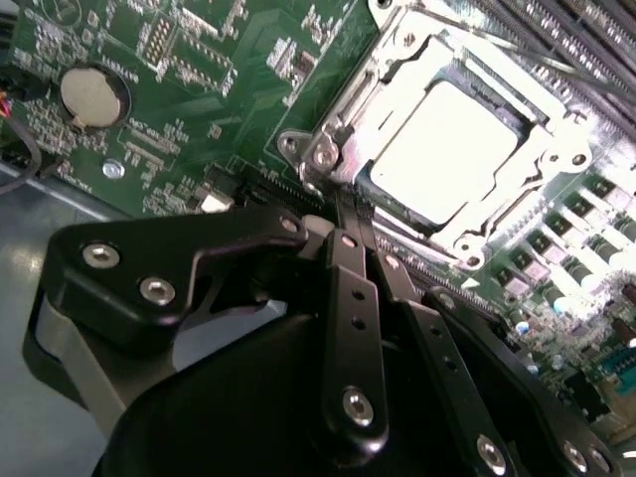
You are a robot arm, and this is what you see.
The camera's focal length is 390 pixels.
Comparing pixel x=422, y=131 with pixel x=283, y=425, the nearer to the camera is pixel x=283, y=425.
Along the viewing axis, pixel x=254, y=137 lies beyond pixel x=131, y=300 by 8 cm.
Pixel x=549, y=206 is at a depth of 16 cm.
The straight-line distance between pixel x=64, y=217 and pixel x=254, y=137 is 8 cm.
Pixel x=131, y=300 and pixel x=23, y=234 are 12 cm apart.
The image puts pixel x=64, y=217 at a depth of 15 cm.
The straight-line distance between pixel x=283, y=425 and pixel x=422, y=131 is 11 cm.
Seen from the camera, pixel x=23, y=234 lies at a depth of 15 cm.
